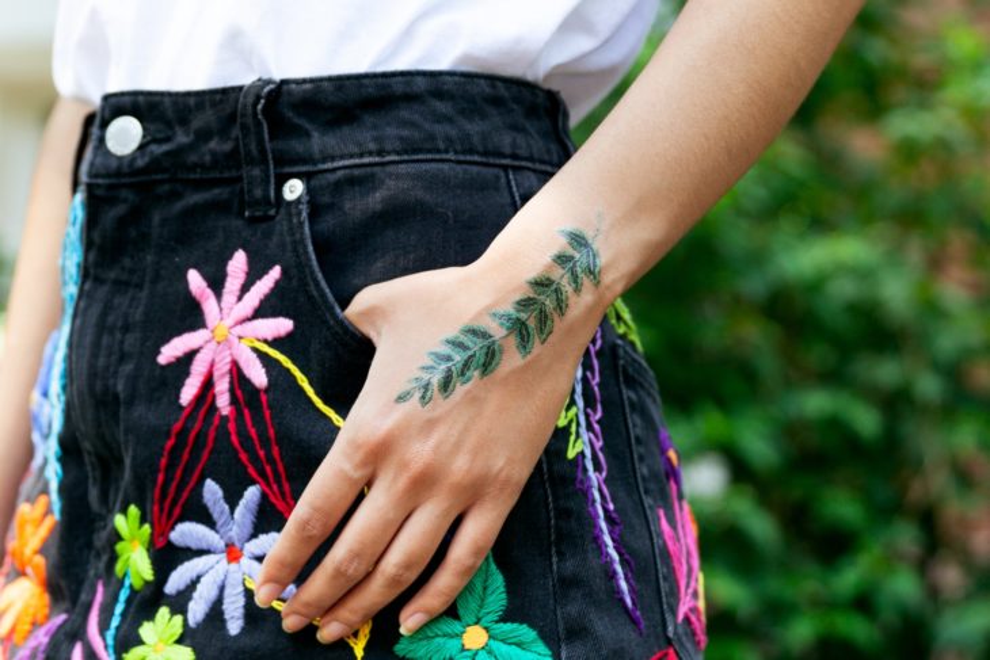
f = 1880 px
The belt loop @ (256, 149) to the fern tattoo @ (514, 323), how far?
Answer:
I'd say 14.0cm.
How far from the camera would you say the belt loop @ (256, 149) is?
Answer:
Around 79.1cm.
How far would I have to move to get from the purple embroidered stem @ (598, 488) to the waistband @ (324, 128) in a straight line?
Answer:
That's roughly 19.0cm.
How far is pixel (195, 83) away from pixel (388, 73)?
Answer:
That's roughly 9.0cm.
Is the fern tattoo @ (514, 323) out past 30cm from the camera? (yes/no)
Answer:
yes
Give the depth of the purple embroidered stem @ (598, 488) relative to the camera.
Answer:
I'd estimate 78.4cm.
